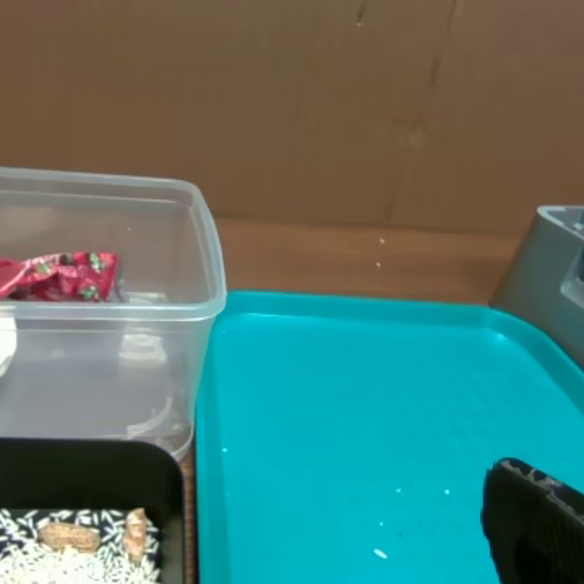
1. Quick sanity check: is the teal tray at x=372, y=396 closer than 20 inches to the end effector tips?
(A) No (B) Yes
(B)
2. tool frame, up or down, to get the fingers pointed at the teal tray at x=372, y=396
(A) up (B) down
(B)
